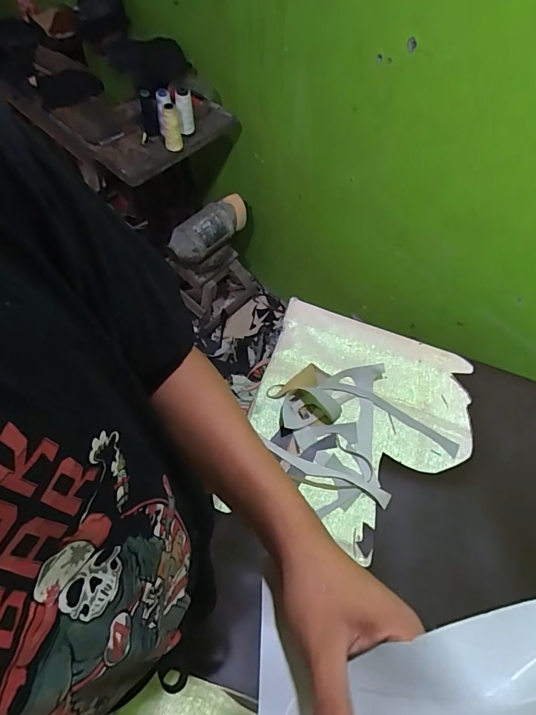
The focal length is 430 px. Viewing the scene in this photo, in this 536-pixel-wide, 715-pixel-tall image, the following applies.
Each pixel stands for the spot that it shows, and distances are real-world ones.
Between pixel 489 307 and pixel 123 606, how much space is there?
1.004m

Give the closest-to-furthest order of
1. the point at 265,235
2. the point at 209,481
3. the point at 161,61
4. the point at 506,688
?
the point at 506,688 < the point at 209,481 < the point at 161,61 < the point at 265,235

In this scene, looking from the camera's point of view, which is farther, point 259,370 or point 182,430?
point 259,370

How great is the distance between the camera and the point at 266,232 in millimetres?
1535

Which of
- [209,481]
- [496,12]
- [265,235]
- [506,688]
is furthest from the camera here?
[265,235]

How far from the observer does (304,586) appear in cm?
28.8

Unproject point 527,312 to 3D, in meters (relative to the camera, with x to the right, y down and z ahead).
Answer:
(0.579, -0.100, 0.949)

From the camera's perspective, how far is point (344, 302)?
1415 mm

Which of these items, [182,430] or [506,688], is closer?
[506,688]

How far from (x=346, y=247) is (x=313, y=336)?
0.537 m

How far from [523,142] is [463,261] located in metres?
0.325

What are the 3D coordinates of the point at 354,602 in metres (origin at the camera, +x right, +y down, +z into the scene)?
(0.057, 0.159, 0.277)

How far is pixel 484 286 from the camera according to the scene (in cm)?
102.2

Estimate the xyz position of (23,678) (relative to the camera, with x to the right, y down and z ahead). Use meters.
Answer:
(-0.144, 0.189, 0.251)

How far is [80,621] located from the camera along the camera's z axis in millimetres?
291

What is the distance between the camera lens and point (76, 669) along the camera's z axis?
11.33 inches

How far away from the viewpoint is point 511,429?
0.779m

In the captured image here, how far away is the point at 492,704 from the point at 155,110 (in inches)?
51.08

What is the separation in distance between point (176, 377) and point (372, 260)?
98.3 centimetres

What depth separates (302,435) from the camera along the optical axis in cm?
78.2

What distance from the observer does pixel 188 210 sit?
5.417 ft

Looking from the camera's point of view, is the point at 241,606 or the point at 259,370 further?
the point at 259,370

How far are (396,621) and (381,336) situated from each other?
65.9cm
